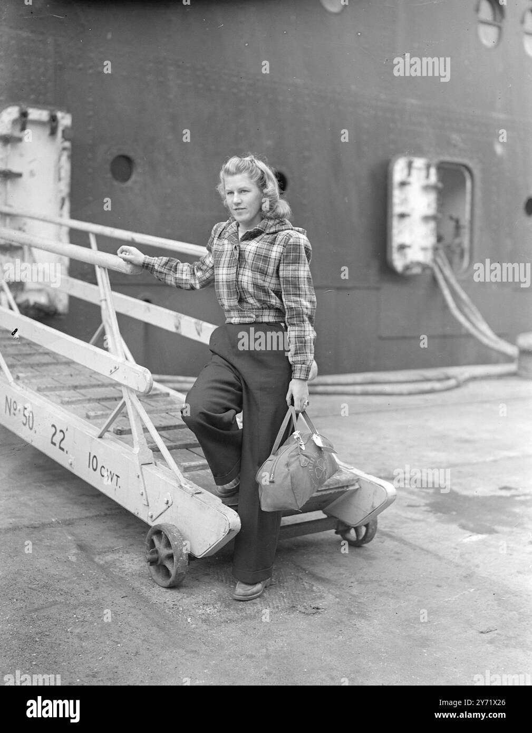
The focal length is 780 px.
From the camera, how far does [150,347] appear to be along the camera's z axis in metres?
6.69

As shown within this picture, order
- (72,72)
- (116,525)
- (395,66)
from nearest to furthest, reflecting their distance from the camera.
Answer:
(116,525)
(72,72)
(395,66)

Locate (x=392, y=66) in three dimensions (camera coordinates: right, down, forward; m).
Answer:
(1.30, -3.09, 8.04)

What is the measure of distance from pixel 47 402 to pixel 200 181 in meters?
3.35

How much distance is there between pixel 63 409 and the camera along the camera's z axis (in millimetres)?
4125

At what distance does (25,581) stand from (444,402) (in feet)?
17.0

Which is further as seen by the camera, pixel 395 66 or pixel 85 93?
pixel 395 66

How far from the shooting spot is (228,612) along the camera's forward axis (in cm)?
293

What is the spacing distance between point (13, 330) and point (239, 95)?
3.70 metres

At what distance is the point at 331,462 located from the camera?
9.55ft

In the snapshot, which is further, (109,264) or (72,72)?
(72,72)

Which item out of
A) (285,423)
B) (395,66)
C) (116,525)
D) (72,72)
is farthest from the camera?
(395,66)

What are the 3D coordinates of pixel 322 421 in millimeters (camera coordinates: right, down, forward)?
(466, 446, 6383)

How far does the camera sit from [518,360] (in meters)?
9.27

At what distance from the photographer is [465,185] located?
10.9m

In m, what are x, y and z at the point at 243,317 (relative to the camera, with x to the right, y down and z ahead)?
(-0.09, -0.19, 3.07)

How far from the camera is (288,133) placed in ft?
24.4

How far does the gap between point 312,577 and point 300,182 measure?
5.02 metres

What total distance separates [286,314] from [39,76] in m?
4.21

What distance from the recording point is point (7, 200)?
5973 millimetres

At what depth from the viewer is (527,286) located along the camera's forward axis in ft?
32.4

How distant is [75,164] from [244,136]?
1.65m

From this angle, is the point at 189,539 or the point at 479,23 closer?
the point at 189,539
